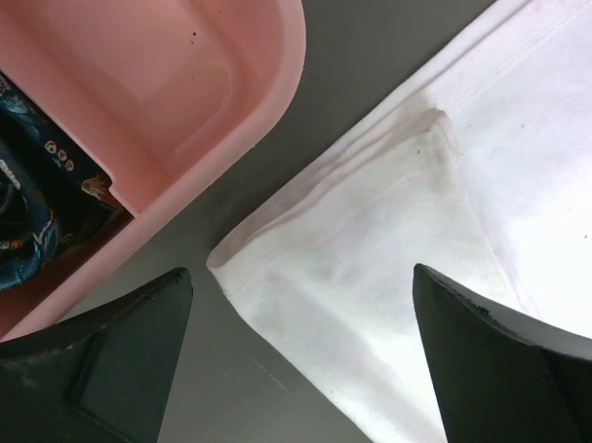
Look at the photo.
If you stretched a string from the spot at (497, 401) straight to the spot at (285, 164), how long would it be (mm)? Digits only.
124
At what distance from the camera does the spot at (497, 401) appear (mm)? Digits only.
82
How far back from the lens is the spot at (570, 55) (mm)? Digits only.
186
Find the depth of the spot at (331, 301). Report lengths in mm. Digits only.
191
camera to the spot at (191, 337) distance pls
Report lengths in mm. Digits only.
183
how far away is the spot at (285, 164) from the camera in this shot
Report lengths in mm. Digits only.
175
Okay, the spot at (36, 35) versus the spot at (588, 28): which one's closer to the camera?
spot at (36, 35)
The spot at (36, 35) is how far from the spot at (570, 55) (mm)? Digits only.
239
